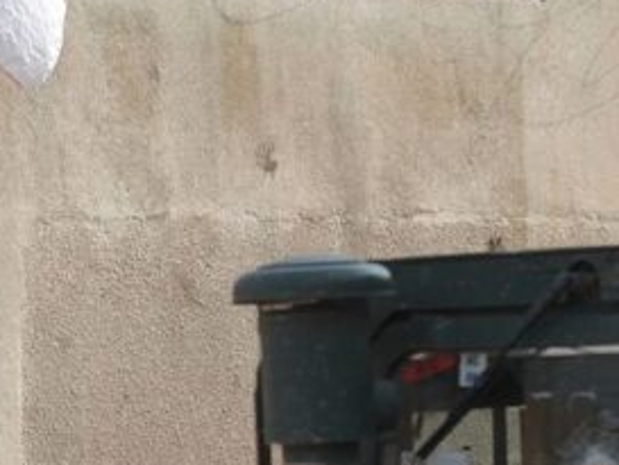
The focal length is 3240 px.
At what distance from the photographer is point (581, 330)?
574cm

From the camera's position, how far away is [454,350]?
19.1 ft

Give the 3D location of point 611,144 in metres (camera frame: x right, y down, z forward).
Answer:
(1.06, -0.31, 11.50)

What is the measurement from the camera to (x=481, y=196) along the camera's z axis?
11.1 meters

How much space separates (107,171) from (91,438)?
33.1 inches

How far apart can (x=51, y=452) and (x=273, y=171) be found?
127 centimetres

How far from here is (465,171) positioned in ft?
36.2

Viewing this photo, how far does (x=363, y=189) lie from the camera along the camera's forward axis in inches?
421

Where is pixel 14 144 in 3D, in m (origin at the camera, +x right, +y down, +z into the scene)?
(-0.90, -0.27, 9.82)

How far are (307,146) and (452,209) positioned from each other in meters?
0.69

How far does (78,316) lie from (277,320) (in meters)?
4.19

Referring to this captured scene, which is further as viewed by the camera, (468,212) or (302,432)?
(468,212)

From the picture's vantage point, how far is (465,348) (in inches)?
229

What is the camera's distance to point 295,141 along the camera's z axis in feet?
34.4

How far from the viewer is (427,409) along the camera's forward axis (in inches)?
230

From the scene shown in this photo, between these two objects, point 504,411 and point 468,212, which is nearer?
point 504,411

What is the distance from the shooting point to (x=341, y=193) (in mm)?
10613

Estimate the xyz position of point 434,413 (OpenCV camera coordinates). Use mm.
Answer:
(224, 326, 5843)

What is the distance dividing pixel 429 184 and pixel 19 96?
1681mm

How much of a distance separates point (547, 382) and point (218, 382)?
451 cm
